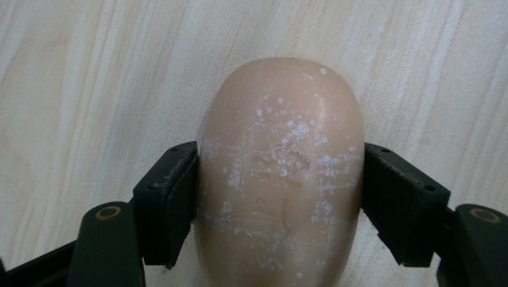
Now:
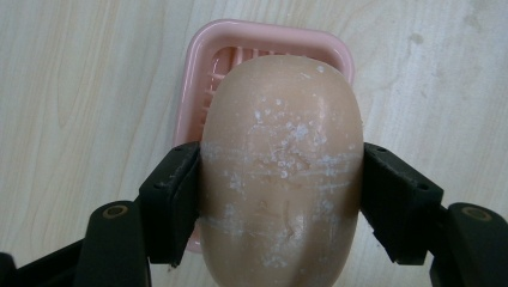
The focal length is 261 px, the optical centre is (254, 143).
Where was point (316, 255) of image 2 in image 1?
moved
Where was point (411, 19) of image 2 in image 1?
out of view
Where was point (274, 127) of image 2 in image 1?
moved
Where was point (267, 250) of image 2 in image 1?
moved
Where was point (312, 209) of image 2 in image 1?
moved
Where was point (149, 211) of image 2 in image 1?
on the gripper
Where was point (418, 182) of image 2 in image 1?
on the gripper
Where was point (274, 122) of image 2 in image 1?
moved
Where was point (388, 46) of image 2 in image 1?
out of view
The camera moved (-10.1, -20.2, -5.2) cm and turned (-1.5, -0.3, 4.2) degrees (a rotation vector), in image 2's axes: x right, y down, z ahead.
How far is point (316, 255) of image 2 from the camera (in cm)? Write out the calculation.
Match in image 1: it moved, so can't triangulate
Depth ≈ 7.6 cm
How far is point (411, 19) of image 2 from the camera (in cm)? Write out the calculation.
Match in image 1: out of view, so can't triangulate
Depth ≈ 15.3 cm
